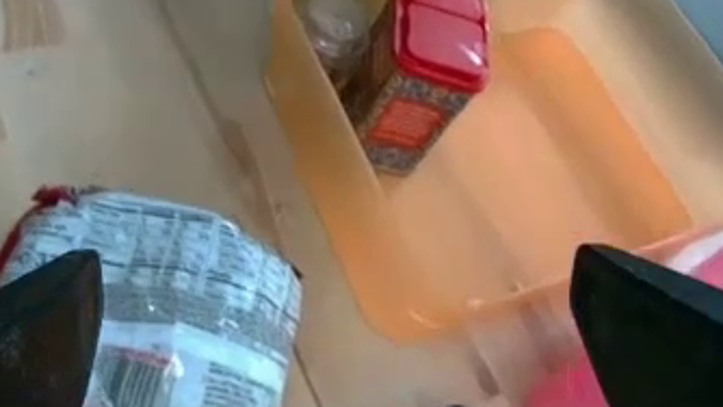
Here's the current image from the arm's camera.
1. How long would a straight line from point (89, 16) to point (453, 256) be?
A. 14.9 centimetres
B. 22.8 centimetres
B.
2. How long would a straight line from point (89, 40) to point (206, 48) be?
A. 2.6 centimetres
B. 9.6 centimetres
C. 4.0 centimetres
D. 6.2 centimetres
D.
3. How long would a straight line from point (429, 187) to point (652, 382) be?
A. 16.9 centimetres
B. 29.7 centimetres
B.
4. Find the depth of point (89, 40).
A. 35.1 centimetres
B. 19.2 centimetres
A.
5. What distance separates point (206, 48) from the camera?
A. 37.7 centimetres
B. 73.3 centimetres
A.
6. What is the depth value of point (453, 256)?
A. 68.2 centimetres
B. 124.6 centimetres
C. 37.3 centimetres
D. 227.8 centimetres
C.
